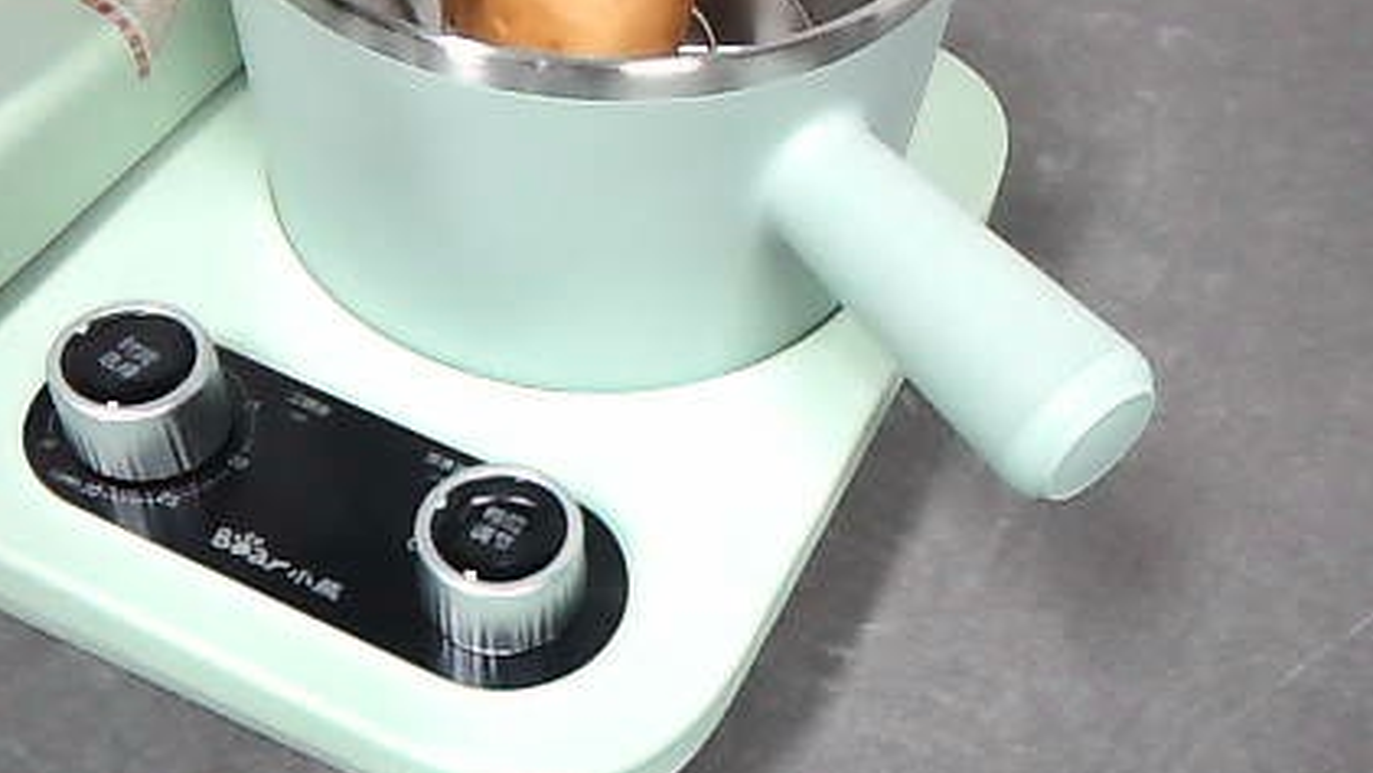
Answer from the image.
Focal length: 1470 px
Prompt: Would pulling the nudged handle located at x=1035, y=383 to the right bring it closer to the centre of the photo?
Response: no

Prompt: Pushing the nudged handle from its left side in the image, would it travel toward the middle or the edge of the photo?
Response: the edge

